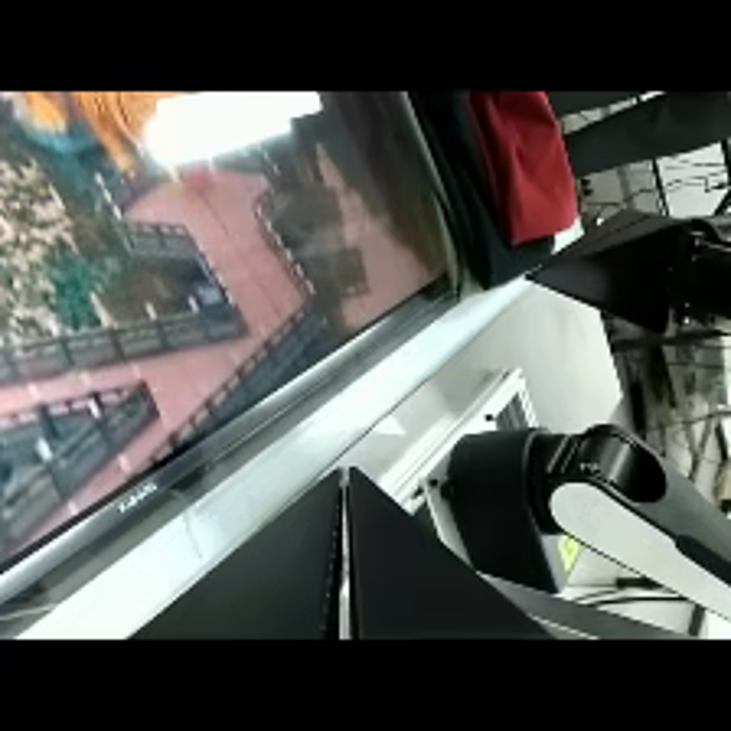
### the spot at pixel (660,112) vs the spot at pixel (70,138), which is further away
spot at pixel (660,112)

### Along the optical axis, what's the offset from the spot at pixel (239,360) to the spot at pixel (422,200)? Use cm. Just the number.
21.8

### I'd like to know which is nearer the camera: the spot at pixel (386,112) or the spot at pixel (282,161).
spot at pixel (282,161)

